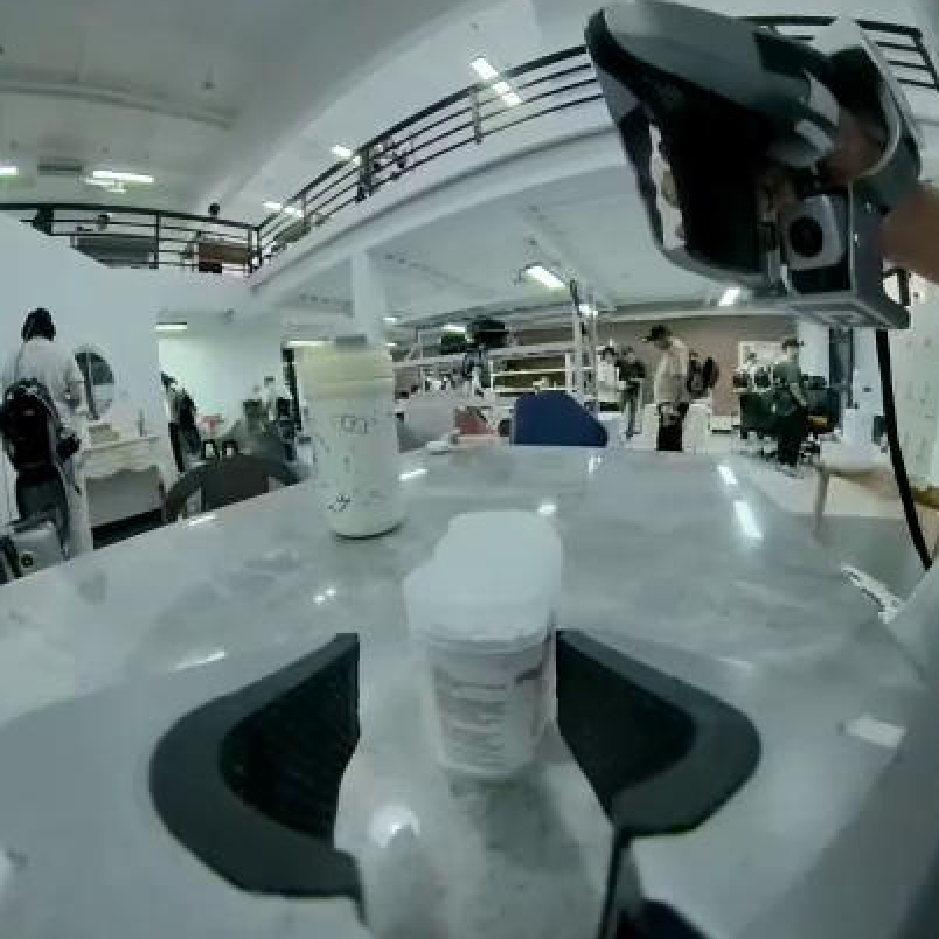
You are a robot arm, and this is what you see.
Prompt: 3cm wide hole, the container near [346, 377] pass or not
a: Yes
b: No
Response: b

Prompt: What is the true length of the container near [346, 377], not its size in pixels?
a: 7.1cm
b: 11.4cm
c: 29.6cm
d: 18.4cm
Response: d

